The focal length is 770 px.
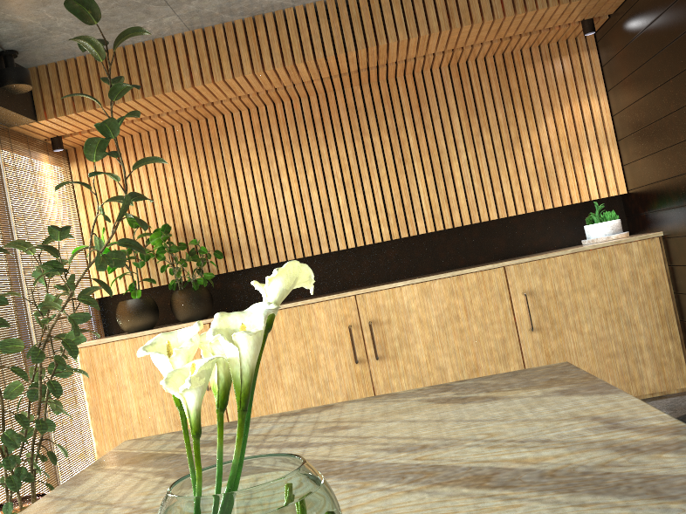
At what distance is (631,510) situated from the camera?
4.60 ft

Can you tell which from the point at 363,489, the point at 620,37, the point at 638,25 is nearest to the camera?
the point at 363,489

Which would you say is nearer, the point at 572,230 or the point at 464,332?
the point at 464,332

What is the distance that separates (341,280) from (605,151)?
258 cm

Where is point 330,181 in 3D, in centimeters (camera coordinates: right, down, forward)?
(-12, -68, 699)

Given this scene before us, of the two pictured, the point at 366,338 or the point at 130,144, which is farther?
the point at 130,144

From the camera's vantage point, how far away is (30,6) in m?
4.85

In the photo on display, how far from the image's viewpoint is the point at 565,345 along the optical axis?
20.6ft

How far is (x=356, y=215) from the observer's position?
697cm

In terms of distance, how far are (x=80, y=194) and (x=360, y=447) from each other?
18.2 ft

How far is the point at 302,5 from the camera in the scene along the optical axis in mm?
5869

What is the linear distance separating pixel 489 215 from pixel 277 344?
2.22 m

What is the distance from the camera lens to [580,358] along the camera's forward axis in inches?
247

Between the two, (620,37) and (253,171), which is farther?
(253,171)

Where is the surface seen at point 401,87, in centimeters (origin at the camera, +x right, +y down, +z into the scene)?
(52, -152, 696)

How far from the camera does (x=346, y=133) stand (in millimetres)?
6982

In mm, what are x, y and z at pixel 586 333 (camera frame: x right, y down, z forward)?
(1927, 610, 6264)

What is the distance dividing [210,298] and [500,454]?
5015 millimetres

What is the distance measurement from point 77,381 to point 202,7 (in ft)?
10.5

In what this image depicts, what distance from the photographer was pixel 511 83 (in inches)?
272

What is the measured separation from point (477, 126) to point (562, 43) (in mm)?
1029

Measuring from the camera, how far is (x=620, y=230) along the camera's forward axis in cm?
662

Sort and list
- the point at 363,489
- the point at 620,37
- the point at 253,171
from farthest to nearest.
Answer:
the point at 253,171
the point at 620,37
the point at 363,489
